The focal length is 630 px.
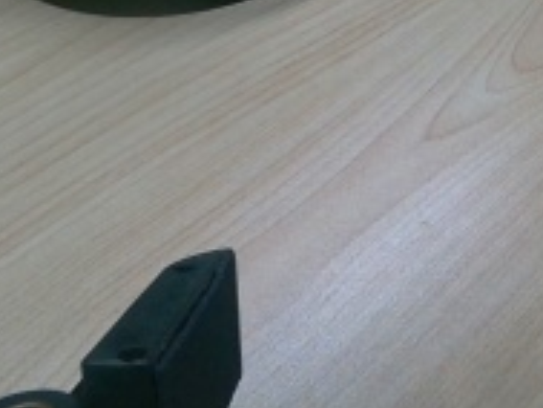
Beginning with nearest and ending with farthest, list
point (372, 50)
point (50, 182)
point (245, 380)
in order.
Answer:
point (245, 380)
point (50, 182)
point (372, 50)

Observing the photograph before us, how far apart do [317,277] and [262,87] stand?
7.7cm

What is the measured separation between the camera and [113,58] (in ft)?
0.748

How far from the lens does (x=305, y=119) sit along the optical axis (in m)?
0.200

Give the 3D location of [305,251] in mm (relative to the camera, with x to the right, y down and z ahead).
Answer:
(10, 13, 167)

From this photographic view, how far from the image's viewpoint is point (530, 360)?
13.9 cm

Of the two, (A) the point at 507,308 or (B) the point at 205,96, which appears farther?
(B) the point at 205,96

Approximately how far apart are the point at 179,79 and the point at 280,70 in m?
0.033

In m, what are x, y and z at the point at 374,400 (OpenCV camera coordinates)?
(0.024, 0.045, 0.138)

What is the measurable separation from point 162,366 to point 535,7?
21.4cm

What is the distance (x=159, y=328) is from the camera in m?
0.079

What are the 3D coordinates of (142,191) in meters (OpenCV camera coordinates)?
(-0.036, -0.003, 0.187)

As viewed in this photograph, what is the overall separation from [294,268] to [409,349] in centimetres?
3.7

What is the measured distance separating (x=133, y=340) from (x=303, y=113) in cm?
13.7

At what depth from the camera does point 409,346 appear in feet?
0.477

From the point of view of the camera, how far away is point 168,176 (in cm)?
18.9

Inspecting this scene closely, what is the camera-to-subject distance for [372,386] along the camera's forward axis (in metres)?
0.140

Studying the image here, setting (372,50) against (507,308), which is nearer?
(507,308)

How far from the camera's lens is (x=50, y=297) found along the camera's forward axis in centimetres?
16.6

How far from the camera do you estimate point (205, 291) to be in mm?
89

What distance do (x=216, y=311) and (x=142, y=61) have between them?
0.152 meters

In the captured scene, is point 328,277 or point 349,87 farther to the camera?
point 349,87

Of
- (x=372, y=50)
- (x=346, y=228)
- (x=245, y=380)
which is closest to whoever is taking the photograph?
(x=245, y=380)
